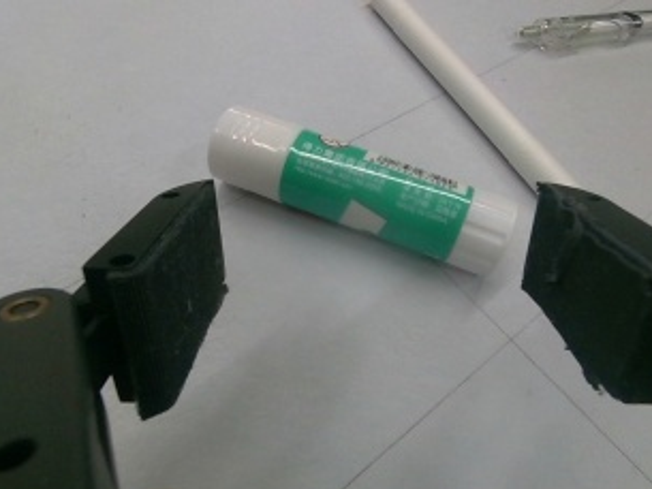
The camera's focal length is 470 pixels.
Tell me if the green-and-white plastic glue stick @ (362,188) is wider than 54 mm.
no
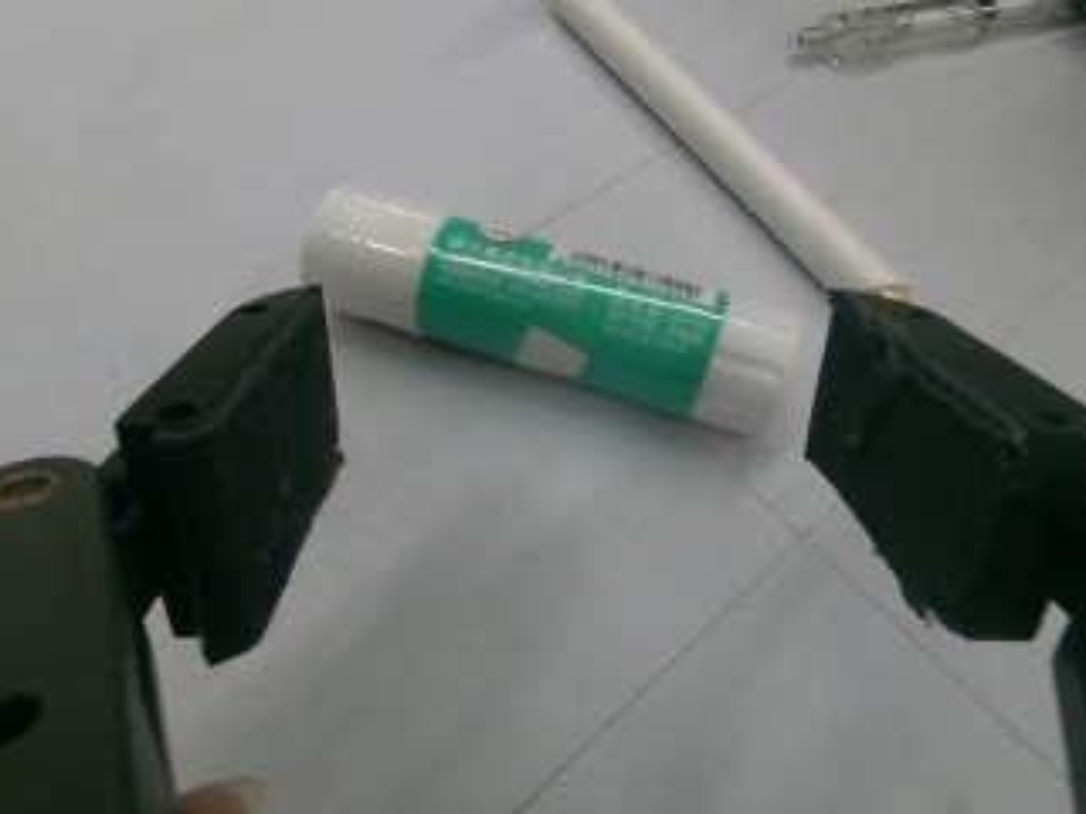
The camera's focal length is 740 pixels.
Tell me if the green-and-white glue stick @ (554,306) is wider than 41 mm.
no
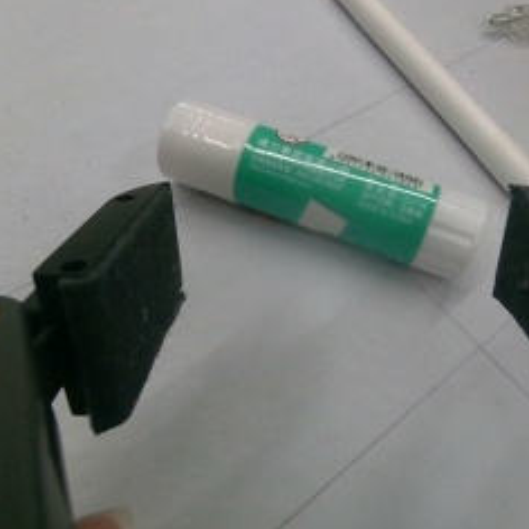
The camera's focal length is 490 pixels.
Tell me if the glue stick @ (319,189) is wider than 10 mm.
yes
